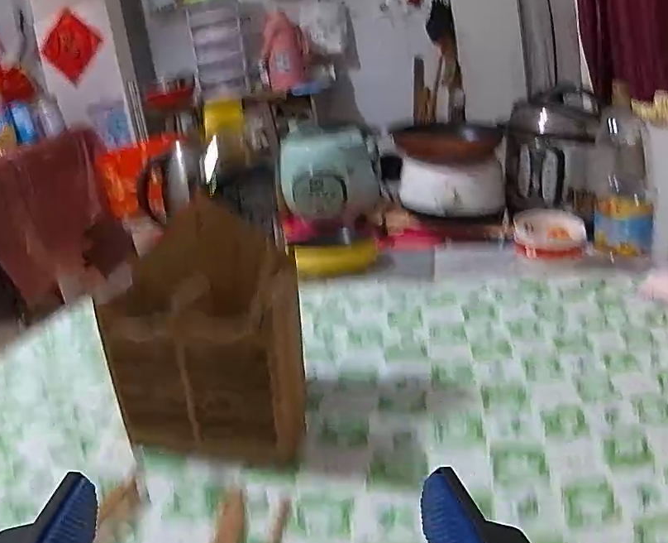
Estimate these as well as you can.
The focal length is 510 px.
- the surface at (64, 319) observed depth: 28 inches.
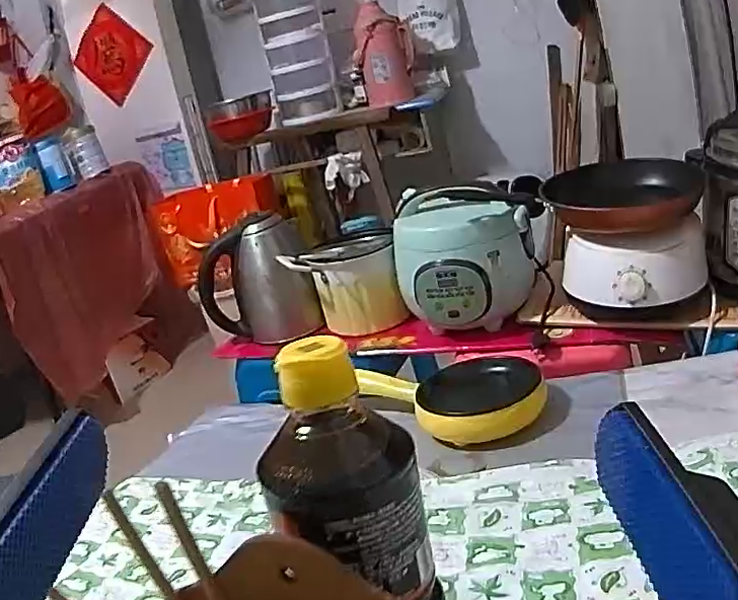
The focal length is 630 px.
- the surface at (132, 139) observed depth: 95 inches.
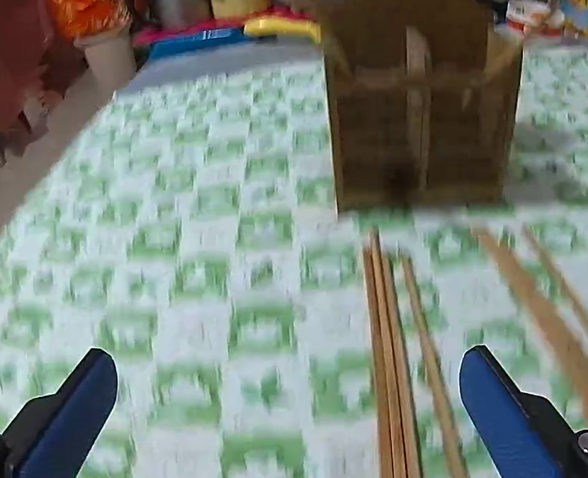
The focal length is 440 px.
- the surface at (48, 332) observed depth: 11 inches.
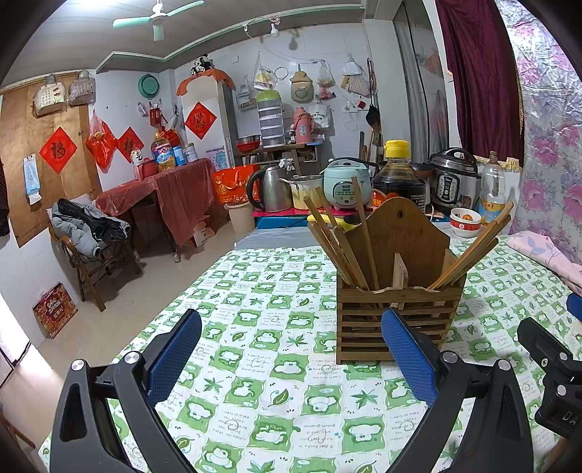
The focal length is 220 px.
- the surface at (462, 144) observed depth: 31 inches.
